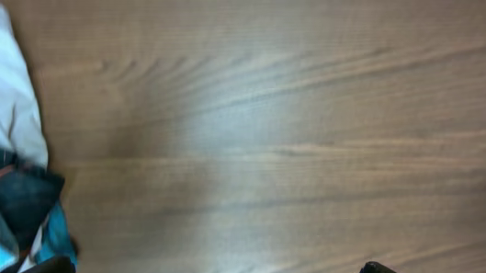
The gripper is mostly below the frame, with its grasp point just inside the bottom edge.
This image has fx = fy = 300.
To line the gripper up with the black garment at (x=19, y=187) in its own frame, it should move 187 mm to the left and 69 mm down.
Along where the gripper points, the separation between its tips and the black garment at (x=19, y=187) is 172 mm.
